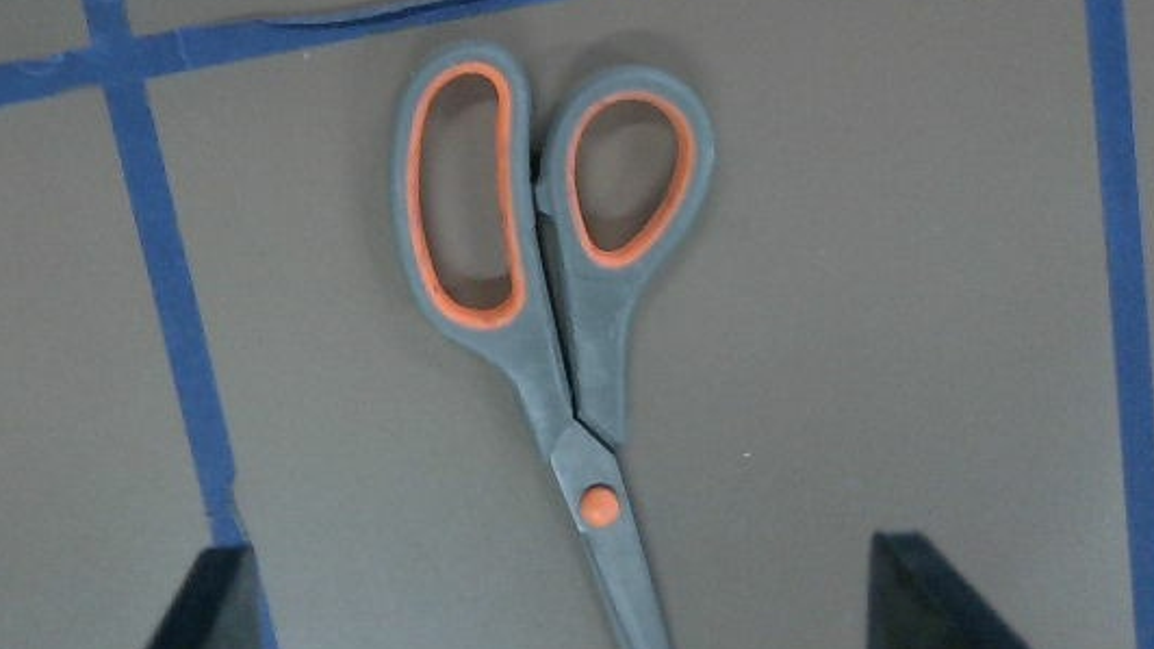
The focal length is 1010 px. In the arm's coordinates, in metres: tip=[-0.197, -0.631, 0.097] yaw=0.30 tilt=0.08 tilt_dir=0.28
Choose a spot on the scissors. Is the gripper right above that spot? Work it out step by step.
Scissors: pixel (543, 354)
Where the gripper would land: (502, 386)
Error right in the image: about 0.011 m
Error up in the image: about 0.008 m
Image right, in the arm's axes = (cos(yaw), sin(yaw)) = (cos(0.30), sin(0.30)) = (0.955, 0.296)
Image up, in the arm's axes = (-sin(yaw), cos(yaw)) = (-0.296, 0.955)
Move = error right * image right + error up * image up = 0.011 * (0.955, 0.296) + 0.008 * (-0.296, 0.955) = (0.008, 0.011) m
Target = tip + move = (-0.197, -0.631) + (0.008, 0.011) = (-0.189, -0.620) m
Length of the move = sqrt(0.008^2 + 0.011^2) = 0.014 m
Lined up (within 0.02 m)? 0.014 < 0.02, so yes
